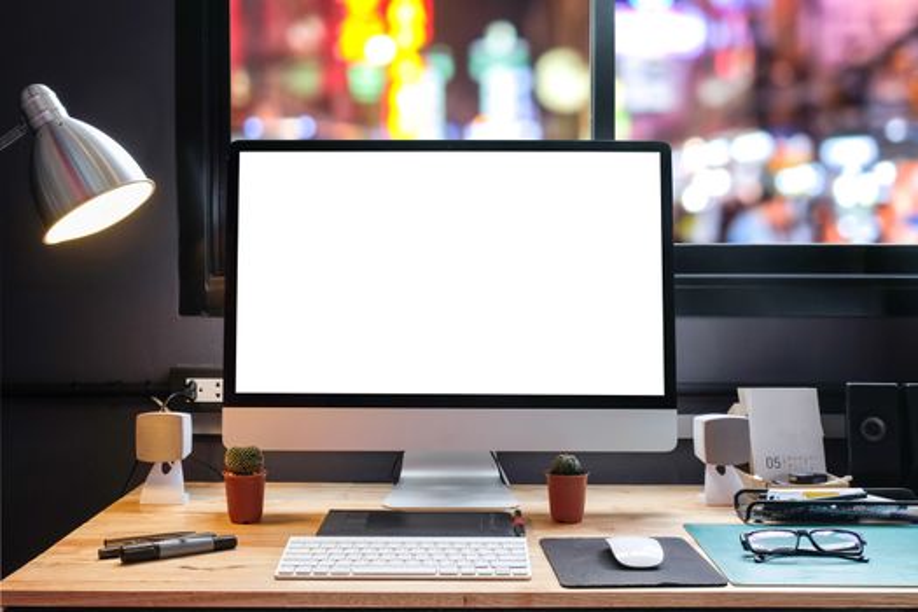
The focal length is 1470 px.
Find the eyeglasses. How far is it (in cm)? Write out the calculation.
Location: (794, 546)
Edge pixels: (740, 541), (866, 544)
Apparent size = sqrt((866 - 740)^2 + (544 - 541)^2) = 126 px
Actual size ≈ 15.0 cm
Distance = focal length * actual size / apparent size = 1470 * 15.0 / 126 = 175.0 cm
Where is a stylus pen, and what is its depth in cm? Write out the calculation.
Location: (177, 548)
Edge pixels: (121, 555), (235, 539)
Apparent size = sqrt((235 - 121)^2 + (555 - 539)^2) = 115 px
Actual size ≈ 13.5 cm
Distance = focal length * actual size / apparent size = 1470 * 13.5 / 115 = 172.6 cm
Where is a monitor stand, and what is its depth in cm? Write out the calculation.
Location: (450, 483)
Edge pixels: (397, 483), (507, 486)
Apparent size = sqrt((507 - 397)^2 + (486 - 483)^2) = 110 px
Actual size ≈ 14.8 cm
Distance = focal length * actual size / apparent size = 1470 * 14.8 / 110 = 197.8 cm
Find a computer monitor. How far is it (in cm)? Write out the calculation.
Location: (450, 303)
Edge pixels: (226, 299), (670, 306)
Apparent size = sqrt((670 - 226)^2 + (306 - 299)^2) = 444 px
Actual size ≈ 58.4 cm
Distance = focal length * actual size / apparent size = 1470 * 58.4 / 444 = 193.4 cm
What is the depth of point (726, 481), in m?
1.994
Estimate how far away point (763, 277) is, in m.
2.267
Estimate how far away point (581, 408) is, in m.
1.920
